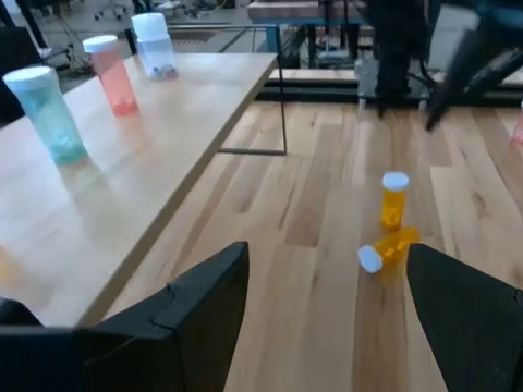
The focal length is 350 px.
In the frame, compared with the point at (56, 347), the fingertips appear higher.
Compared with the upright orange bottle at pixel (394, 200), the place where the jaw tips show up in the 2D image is lower.
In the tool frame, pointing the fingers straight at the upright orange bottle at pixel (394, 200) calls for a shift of 3 inches to the right and 3 inches down.
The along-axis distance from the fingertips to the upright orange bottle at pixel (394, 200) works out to 10 inches.
